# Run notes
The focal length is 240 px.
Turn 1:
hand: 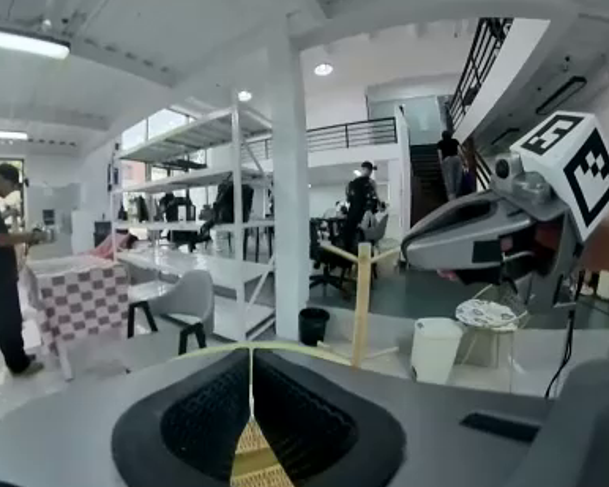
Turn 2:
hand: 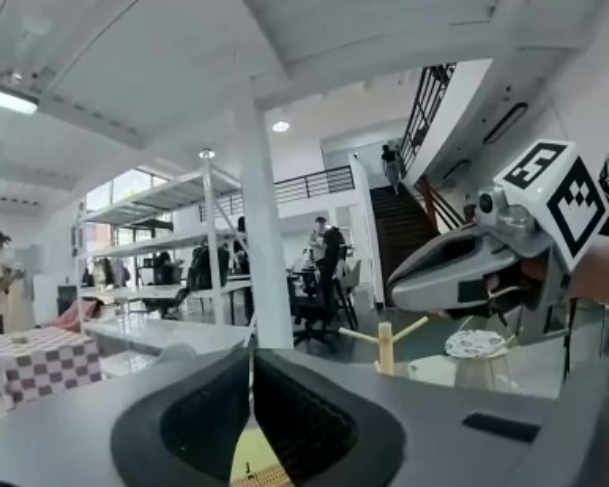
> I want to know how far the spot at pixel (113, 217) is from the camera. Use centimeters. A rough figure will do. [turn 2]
207 cm
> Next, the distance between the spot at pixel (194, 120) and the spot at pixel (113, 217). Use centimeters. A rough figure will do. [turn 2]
142 cm
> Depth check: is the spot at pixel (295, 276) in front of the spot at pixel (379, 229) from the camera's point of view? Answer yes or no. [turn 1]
yes
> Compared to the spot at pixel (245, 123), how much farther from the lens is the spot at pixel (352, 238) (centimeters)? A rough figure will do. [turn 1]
40 cm
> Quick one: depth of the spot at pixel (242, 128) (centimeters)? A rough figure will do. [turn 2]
194 cm
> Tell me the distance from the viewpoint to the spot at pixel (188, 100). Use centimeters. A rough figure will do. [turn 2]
201 cm
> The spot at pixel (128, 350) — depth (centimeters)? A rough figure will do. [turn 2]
238 cm
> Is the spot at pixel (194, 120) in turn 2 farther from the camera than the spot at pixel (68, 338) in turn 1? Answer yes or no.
yes
